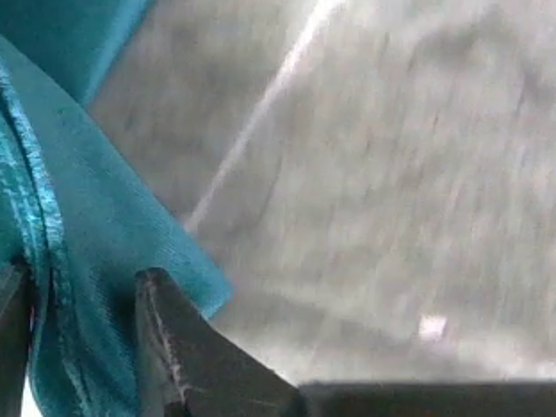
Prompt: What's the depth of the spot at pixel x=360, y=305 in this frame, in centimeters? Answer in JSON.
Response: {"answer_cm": 15.7}

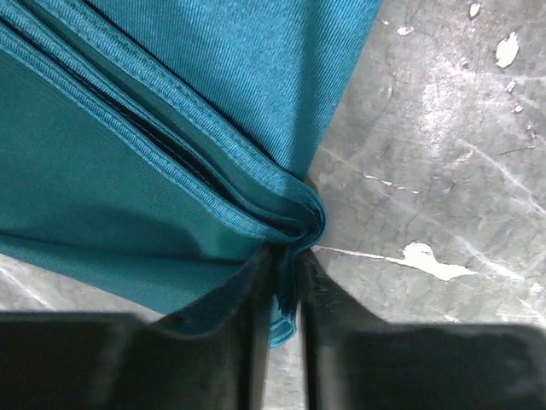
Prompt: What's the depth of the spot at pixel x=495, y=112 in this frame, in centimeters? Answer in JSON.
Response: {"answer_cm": 10.6}

